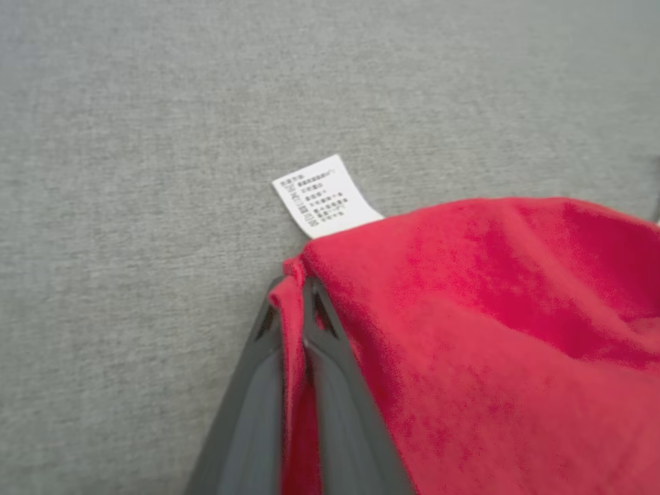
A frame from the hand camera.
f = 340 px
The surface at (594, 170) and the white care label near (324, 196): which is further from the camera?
surface at (594, 170)
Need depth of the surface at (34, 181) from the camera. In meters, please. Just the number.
0.098
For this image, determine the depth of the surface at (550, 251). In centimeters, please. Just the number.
12.0
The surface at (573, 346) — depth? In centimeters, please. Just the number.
10.8
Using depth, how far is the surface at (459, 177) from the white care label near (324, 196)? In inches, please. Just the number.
2.2
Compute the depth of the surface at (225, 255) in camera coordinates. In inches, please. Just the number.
4.0
